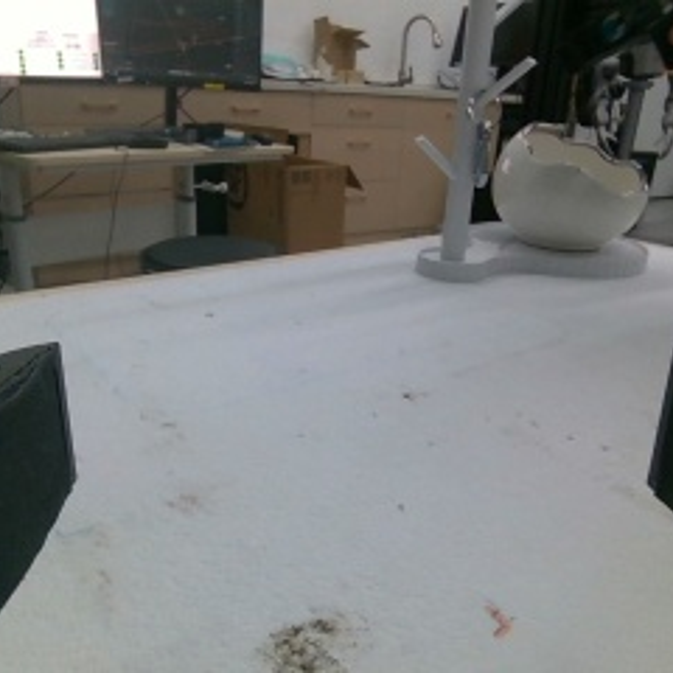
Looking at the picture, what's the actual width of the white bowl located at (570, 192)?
I'd estimate 124 millimetres.
